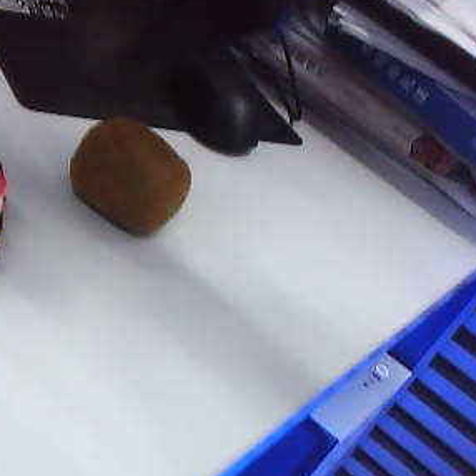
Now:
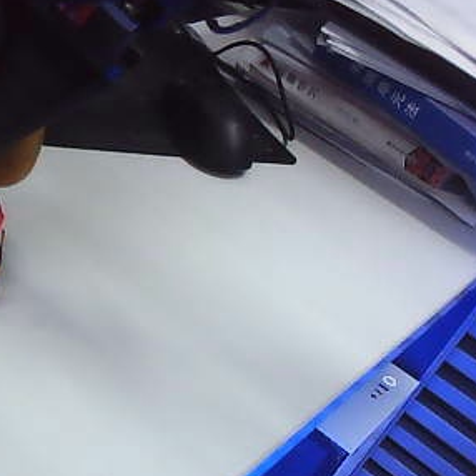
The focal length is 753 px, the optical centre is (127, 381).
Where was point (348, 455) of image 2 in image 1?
[338, 443]
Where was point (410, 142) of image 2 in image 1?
[416, 128]
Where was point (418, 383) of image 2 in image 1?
[410, 374]
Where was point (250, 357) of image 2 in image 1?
[250, 338]
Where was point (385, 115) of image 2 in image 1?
[393, 99]
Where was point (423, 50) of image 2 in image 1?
[436, 36]
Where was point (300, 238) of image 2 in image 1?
[304, 221]
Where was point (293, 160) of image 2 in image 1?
[299, 141]
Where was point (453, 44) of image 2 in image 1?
[467, 31]
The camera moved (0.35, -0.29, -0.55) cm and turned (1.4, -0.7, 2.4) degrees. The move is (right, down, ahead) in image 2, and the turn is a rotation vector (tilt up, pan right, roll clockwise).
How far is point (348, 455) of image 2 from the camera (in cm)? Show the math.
Same point in image 1: (338, 443)
Lens distortion: small
Without the rotation = (338, 443) rotated by (-1.4, 0.7, -2.4) degrees = (351, 453)
Parallax in x = 351 - 348 = 3 px, too small to triangulate
Depth by eye ≈ 87.5 cm
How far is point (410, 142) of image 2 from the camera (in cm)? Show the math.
Same point in image 1: (416, 128)
Lens distortion: small
Without the rotation = (416, 128) rotated by (-1.4, 0.7, -2.4) degrees = (414, 135)
Parallax in y = 135 - 142 = -7 px, too small to triangulate
Depth by eye ≈ 66.0 cm
